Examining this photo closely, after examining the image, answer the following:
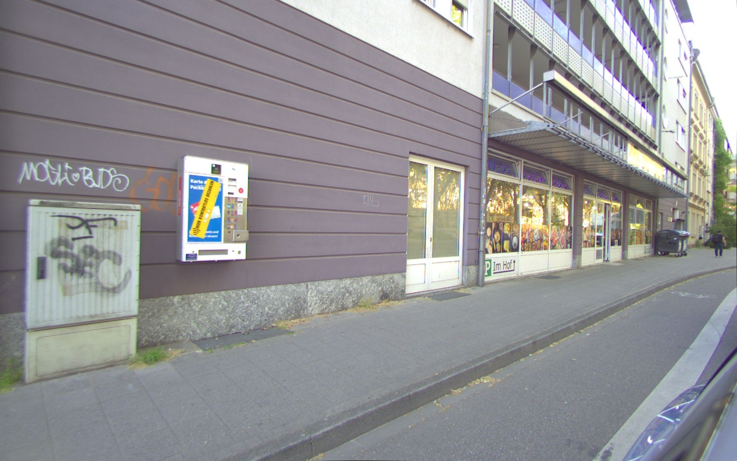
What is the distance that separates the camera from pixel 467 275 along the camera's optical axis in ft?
26.0

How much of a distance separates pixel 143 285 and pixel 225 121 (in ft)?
6.22

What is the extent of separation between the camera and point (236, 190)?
4158 millimetres

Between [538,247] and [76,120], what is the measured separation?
1039 centimetres

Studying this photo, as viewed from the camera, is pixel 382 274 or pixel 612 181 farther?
pixel 612 181

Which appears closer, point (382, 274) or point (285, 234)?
point (285, 234)

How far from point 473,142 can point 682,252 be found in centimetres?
1956

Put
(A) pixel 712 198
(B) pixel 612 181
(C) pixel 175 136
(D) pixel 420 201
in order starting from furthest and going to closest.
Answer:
(A) pixel 712 198
(B) pixel 612 181
(D) pixel 420 201
(C) pixel 175 136

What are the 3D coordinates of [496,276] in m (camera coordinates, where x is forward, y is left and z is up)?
(8.96, -3.13, -1.15)

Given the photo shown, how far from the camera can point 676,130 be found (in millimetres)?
24582

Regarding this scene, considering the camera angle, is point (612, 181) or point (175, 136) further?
point (612, 181)

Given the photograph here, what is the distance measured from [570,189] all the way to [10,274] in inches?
519

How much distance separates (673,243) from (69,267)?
25.8 meters

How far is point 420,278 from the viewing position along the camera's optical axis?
23.0 feet

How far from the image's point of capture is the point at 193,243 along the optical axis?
151 inches

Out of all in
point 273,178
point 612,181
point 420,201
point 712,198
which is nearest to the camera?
point 273,178

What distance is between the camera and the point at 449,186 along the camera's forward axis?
25.2ft

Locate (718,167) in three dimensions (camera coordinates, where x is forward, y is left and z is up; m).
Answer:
(43.82, -40.80, 6.51)

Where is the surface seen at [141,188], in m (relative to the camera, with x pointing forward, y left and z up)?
(3.75, 2.19, 0.36)

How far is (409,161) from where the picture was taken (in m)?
6.48

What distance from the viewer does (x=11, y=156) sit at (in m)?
3.12

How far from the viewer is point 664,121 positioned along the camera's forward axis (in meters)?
21.4

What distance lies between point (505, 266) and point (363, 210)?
5.01 m
